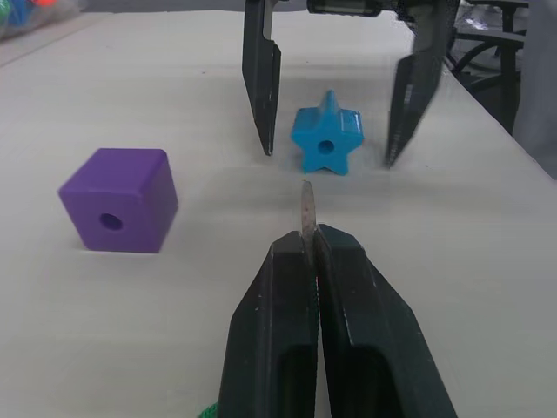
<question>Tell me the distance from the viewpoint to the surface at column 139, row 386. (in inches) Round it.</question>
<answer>about 4 inches</answer>
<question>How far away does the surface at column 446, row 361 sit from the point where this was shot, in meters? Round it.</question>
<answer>about 0.10 meters</answer>
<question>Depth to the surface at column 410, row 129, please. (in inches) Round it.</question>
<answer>about 6 inches</answer>
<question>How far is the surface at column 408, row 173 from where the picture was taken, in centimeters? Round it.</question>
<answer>about 17 centimeters</answer>
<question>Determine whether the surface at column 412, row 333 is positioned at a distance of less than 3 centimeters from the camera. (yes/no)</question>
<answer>no</answer>
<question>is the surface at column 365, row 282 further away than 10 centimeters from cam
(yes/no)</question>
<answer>no</answer>
